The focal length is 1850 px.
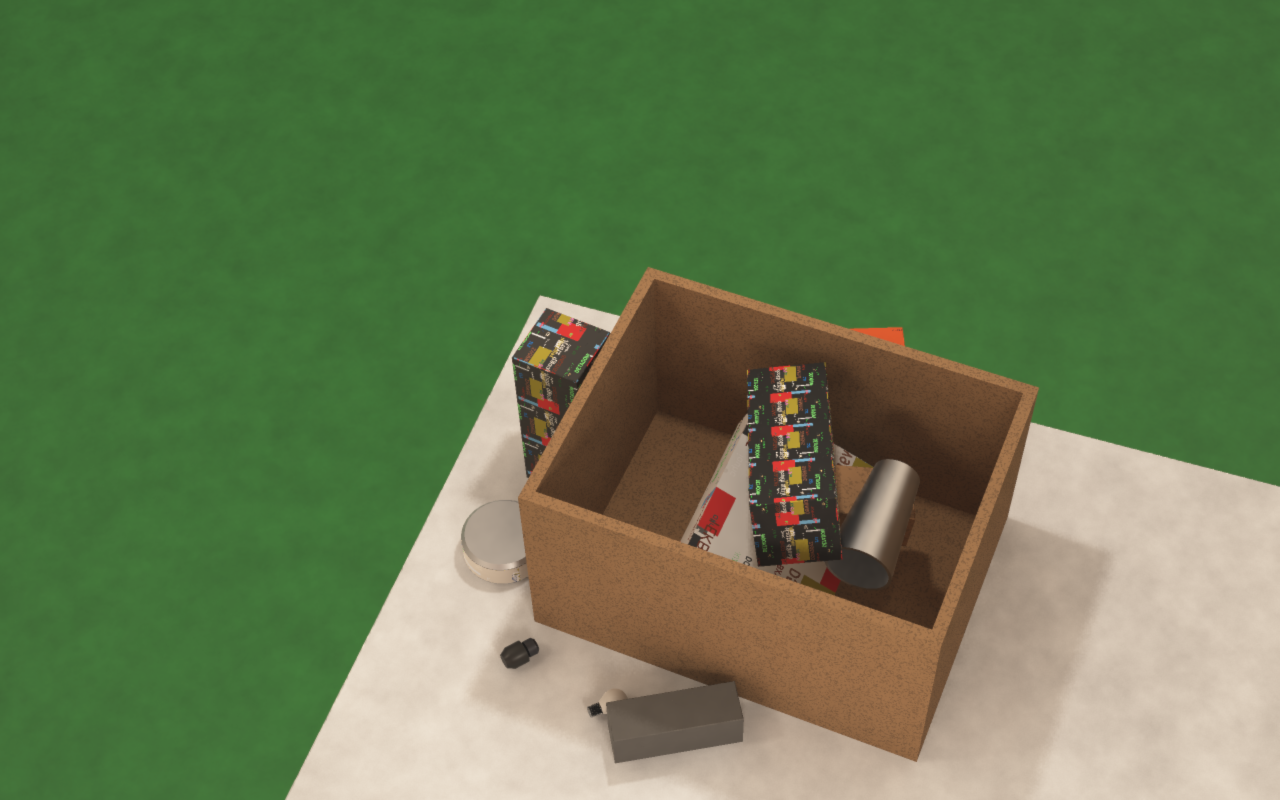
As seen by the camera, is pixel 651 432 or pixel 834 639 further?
pixel 651 432

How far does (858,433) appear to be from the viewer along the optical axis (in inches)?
74.49

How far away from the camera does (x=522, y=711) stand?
179.5 centimetres

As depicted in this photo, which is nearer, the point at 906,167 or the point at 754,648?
the point at 754,648

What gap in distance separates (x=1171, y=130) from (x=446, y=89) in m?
1.368

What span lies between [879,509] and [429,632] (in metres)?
0.470

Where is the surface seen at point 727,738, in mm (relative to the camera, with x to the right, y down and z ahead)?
(83, 321, 1758)

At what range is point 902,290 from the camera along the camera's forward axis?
3.227 metres

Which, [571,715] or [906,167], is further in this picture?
[906,167]

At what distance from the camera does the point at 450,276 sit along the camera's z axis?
10.729 feet

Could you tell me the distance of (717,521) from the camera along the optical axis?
70.68 inches

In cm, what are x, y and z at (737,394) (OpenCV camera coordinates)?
(10.1, -0.6, 192.6)

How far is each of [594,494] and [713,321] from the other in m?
0.212

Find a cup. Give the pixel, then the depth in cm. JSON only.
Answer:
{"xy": [876, 526], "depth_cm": 170.7}

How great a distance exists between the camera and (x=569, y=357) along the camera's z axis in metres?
1.797

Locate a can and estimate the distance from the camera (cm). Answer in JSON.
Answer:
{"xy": [495, 542], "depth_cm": 187.2}

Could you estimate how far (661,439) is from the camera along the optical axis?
6.512ft

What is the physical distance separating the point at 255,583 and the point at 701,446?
1.157 meters

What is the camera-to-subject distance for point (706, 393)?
6.389 ft
